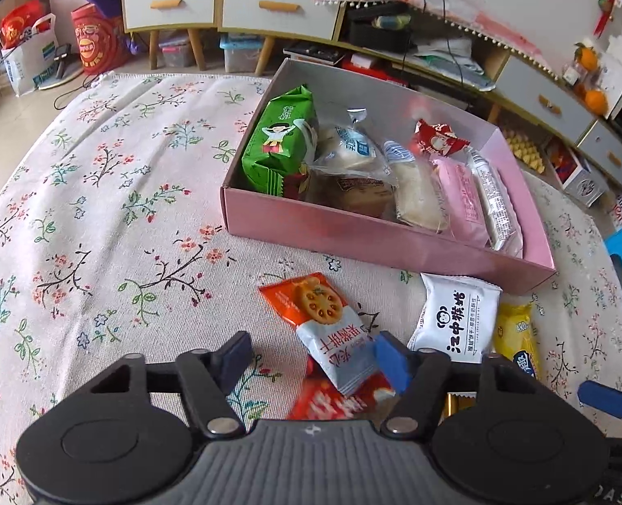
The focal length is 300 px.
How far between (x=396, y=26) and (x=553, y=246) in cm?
76.2

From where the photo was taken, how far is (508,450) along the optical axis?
0.140ft

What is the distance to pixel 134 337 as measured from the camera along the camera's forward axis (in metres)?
0.147

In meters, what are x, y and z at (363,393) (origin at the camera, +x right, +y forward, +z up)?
(0.026, 0.137, -0.069)

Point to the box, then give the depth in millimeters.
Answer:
(355, 238), 181 millimeters

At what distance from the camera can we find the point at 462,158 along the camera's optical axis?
269 millimetres

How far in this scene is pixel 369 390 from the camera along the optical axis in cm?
13.8

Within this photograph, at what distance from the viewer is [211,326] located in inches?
6.34

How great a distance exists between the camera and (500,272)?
0.189 m

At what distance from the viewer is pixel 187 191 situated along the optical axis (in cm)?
20.8

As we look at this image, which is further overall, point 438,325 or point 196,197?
point 196,197

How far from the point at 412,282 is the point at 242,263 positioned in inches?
4.48

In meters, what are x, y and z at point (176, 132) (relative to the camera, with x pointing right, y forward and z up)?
(-0.120, 0.238, 0.109)

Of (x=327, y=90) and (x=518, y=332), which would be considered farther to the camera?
(x=327, y=90)

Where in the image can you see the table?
(110, 185)

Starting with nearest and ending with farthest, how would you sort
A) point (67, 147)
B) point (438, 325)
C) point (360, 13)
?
point (438, 325) → point (67, 147) → point (360, 13)

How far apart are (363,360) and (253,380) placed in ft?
0.195

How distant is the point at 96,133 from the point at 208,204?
0.551ft

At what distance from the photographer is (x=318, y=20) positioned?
2.340 feet
